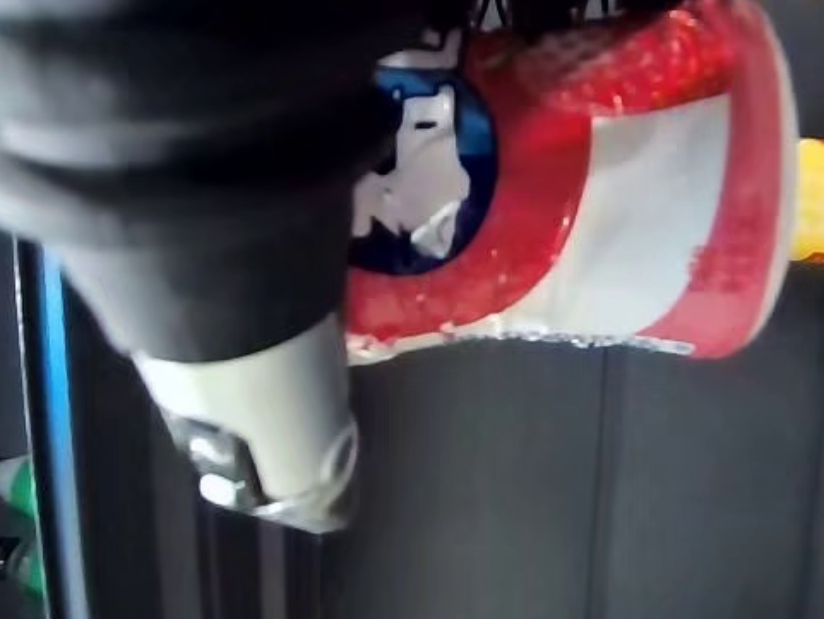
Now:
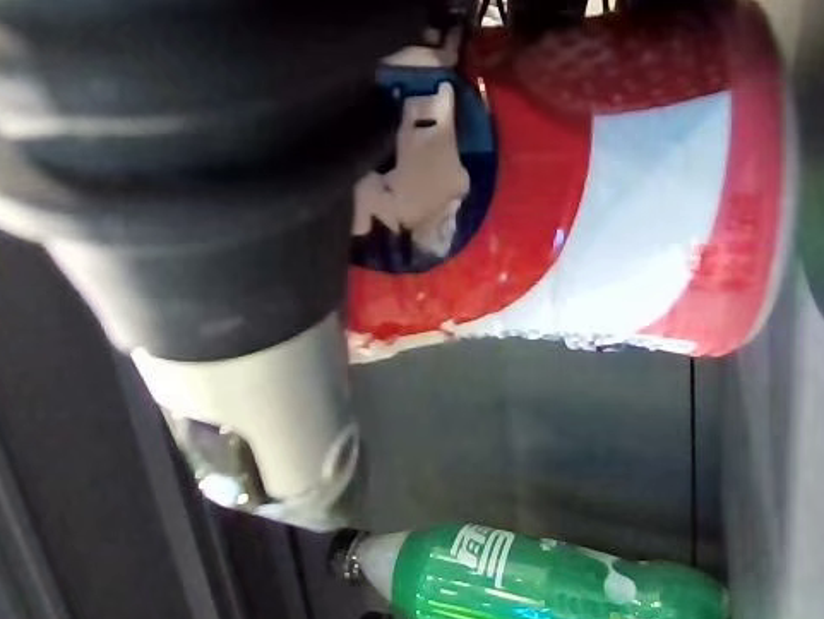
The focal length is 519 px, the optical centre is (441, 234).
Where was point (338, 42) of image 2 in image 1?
on the gripper
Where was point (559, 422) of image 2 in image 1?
hidden
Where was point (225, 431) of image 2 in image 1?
on the gripper
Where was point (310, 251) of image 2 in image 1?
on the gripper
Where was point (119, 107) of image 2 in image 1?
on the gripper
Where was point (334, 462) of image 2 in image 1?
on the gripper
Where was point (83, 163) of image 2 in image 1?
on the gripper
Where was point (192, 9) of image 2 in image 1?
on the gripper
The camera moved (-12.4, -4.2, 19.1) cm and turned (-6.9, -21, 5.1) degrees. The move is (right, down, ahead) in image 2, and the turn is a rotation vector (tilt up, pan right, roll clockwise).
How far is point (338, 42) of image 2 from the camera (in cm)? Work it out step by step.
In image 1: it moves with the camera, so can't triangulate
Depth ~ 5.2 cm
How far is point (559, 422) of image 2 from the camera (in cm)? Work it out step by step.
In image 1: hidden, so can't triangulate
Depth ~ 34.8 cm
